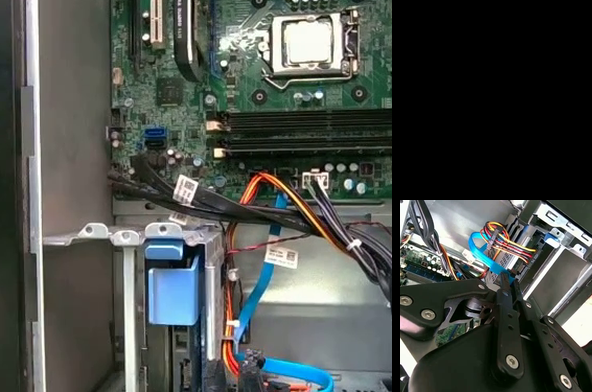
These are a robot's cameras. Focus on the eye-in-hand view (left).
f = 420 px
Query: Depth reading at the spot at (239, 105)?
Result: 33 centimetres
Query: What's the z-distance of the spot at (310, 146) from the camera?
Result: 30 centimetres
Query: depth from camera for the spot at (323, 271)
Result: 33 centimetres
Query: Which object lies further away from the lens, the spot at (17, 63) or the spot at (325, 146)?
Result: the spot at (325, 146)
